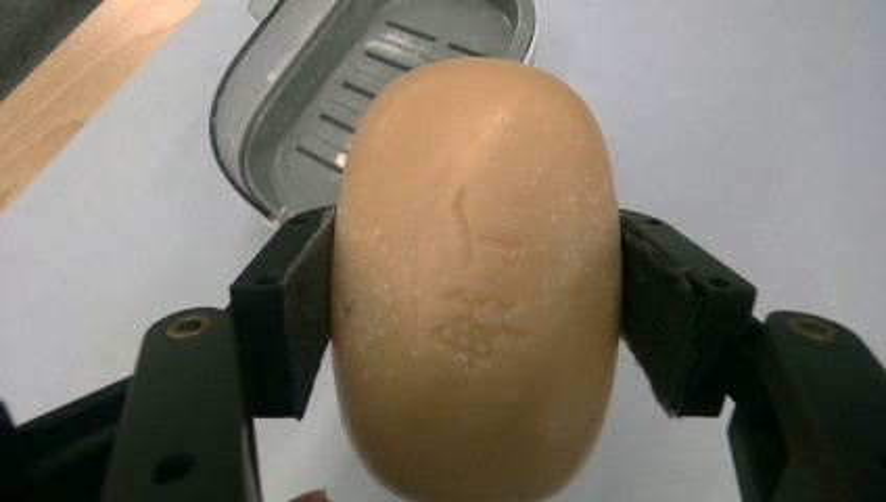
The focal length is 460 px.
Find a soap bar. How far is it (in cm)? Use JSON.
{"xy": [477, 256], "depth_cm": 7.5}
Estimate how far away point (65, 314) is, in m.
0.20
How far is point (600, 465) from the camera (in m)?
0.18
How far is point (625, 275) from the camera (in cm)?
9.2
